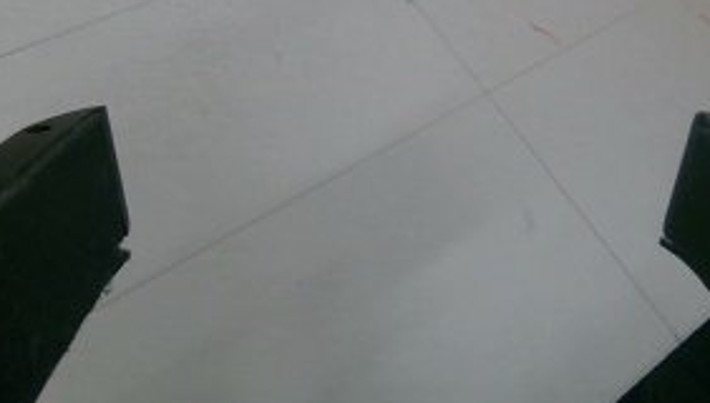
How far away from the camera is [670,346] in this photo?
181 mm

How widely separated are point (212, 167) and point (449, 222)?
8.1 centimetres

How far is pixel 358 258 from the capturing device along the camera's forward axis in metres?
0.17

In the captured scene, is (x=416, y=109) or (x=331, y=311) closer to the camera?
(x=331, y=311)

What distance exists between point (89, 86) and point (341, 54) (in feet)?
0.29

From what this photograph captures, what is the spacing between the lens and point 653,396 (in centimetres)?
17.1

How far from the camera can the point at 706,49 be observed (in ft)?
0.75

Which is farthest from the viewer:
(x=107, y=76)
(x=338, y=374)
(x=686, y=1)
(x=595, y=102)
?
(x=686, y=1)

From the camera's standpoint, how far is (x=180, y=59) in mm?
191

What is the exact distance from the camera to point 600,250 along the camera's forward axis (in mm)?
189

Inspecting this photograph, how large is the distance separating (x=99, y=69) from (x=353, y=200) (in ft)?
0.32

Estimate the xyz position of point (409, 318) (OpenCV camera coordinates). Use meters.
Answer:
(0.017, 0.036, 0.171)

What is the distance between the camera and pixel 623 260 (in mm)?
189

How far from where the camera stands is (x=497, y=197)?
0.19 metres

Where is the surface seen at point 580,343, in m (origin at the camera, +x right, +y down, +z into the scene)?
(0.073, 0.046, 0.176)

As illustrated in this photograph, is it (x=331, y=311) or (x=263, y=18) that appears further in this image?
(x=263, y=18)

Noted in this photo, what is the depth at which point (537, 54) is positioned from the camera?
0.706 feet

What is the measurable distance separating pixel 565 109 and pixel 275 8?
117 millimetres

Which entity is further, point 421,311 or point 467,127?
point 467,127

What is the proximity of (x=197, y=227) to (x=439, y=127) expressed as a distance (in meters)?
0.09

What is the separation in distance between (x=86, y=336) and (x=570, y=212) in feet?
0.52

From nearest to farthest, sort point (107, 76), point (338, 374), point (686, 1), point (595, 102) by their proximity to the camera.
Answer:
point (338, 374), point (107, 76), point (595, 102), point (686, 1)

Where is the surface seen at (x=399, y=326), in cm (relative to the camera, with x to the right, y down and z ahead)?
(1.4, 3.8, 17.0)
